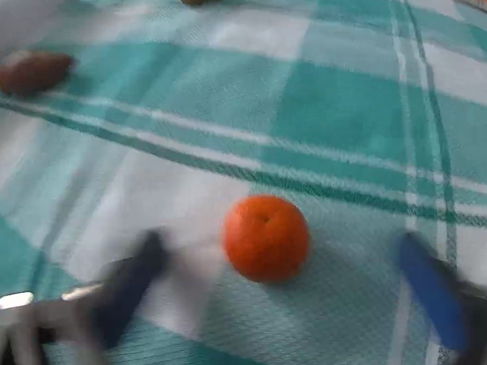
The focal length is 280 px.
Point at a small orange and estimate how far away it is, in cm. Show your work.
Position in the image: (266, 230)
Edge pixels: (222, 238), (308, 238)
Size in the image = 308 - 222 = 86 px
Actual size ≈ 3.1 cm
Depth = focal length × actual size / size in the image = 280 × 3.1 / 86 = 10.1 cm
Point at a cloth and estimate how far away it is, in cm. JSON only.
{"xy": [367, 99], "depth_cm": 16.8}
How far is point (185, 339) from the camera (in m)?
0.088
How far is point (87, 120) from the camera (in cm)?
15.7
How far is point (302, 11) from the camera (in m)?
0.243
